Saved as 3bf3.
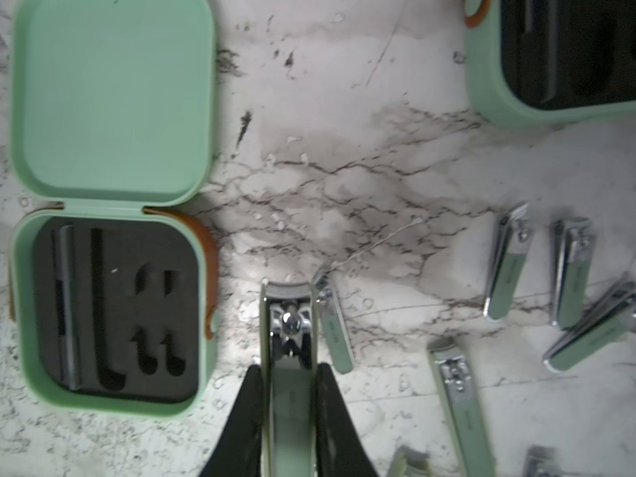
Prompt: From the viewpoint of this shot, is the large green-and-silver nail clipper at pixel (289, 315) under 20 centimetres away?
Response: yes

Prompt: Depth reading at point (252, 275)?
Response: 15.2 centimetres

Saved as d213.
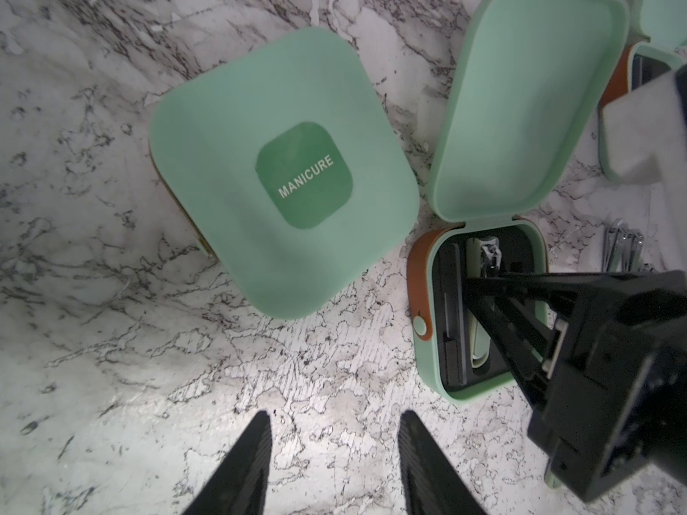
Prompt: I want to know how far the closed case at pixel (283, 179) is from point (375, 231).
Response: 5.1 centimetres

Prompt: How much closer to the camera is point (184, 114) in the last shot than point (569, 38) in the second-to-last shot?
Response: 2.1 centimetres

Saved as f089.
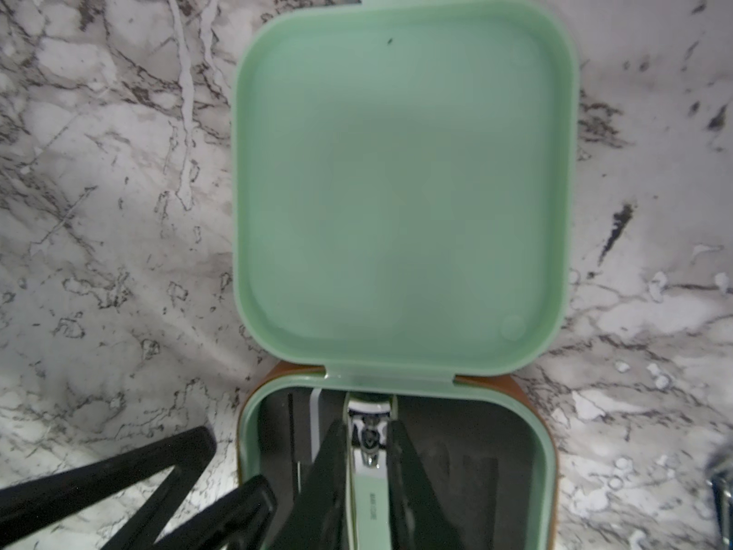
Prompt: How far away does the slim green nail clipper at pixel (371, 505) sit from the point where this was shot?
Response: 11.2 centimetres

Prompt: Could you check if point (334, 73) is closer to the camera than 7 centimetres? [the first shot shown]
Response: no

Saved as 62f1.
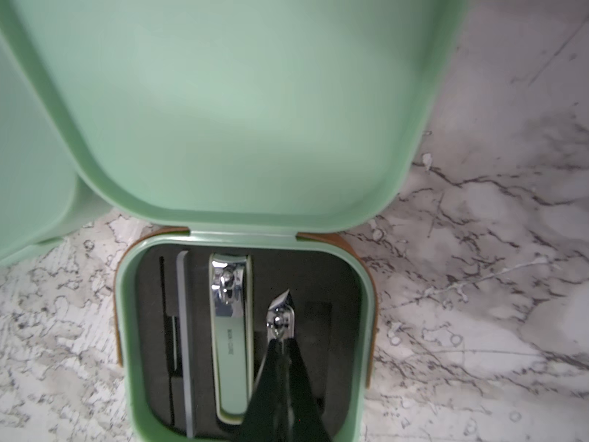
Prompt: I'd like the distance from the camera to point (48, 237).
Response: 9.5 centimetres

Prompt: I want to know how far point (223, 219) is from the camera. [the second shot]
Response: 11.7 centimetres

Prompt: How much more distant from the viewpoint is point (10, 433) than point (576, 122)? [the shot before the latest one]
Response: 5.5 centimetres

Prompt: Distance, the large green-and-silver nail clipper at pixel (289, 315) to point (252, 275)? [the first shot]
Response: 7.0 centimetres

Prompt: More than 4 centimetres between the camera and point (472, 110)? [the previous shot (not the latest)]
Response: yes

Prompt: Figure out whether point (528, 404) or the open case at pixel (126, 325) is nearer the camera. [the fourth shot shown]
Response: the open case at pixel (126, 325)

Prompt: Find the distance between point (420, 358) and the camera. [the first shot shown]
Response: 16.4 centimetres

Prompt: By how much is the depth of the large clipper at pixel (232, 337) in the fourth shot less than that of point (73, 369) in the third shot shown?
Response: 3.1 centimetres

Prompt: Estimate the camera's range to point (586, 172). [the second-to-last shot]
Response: 10.1 centimetres

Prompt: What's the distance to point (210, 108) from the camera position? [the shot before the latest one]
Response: 11.4 centimetres

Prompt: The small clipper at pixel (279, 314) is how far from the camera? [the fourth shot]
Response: 10.8 centimetres

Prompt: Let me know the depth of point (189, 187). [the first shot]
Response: 14.3 centimetres

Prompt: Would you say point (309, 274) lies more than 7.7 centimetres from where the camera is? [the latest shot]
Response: yes

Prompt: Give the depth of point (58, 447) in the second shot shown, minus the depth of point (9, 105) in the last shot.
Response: 4.0 centimetres

